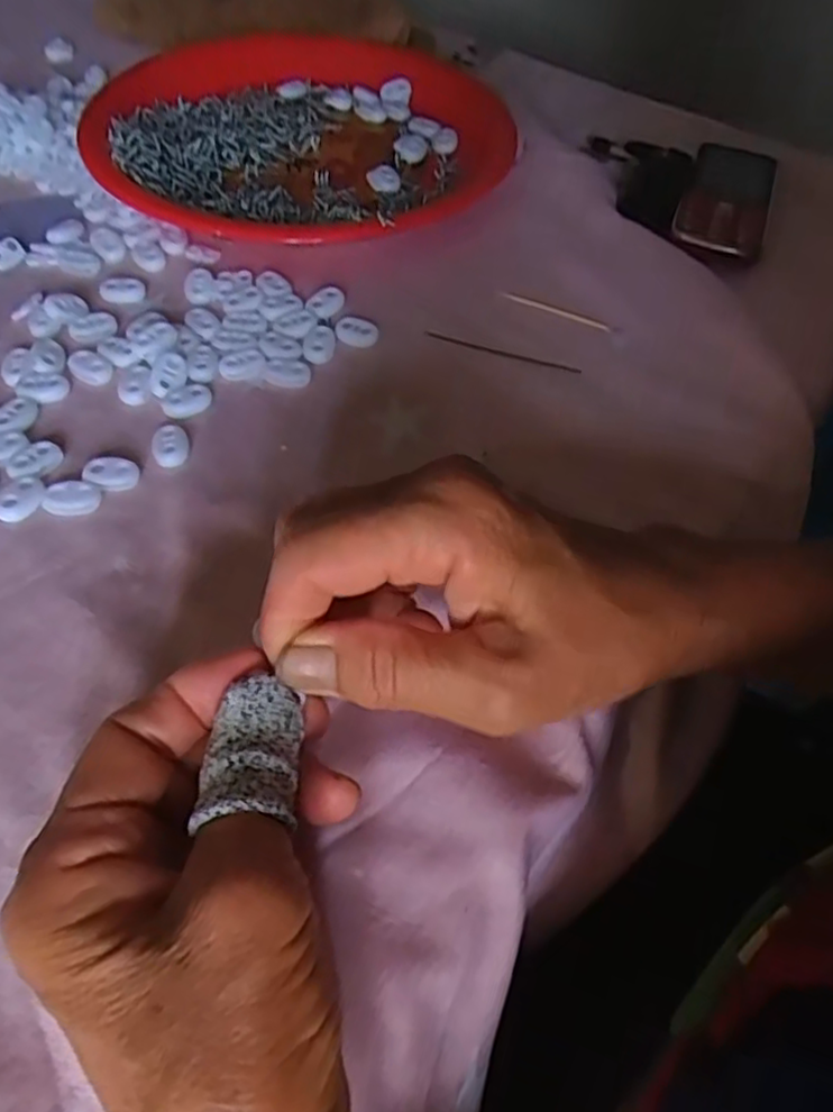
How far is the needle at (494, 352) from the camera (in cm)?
38.0
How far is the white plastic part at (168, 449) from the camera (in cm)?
32.6
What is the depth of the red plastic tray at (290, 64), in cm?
47.7
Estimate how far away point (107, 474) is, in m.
0.31
